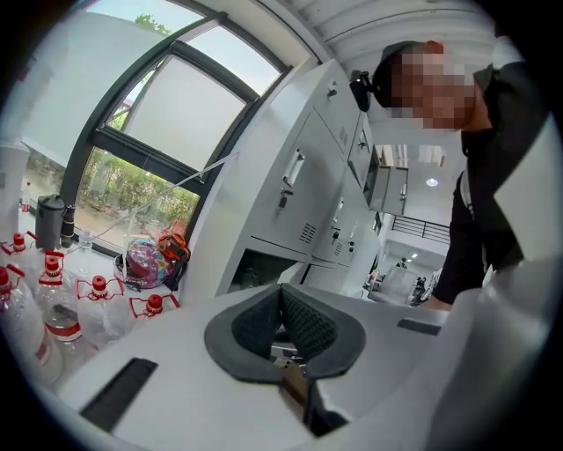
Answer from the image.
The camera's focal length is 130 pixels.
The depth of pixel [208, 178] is 809 millimeters.
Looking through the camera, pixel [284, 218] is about 375 millimeters away.
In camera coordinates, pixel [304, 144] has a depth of 362 millimeters.
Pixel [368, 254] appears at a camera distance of 1036 millimeters.
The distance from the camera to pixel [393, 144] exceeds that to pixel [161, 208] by 623 millimeters.
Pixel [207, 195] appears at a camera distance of 823 millimeters.
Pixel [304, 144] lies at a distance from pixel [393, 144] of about 1955 millimeters.
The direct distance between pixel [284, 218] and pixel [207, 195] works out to 699 millimeters.
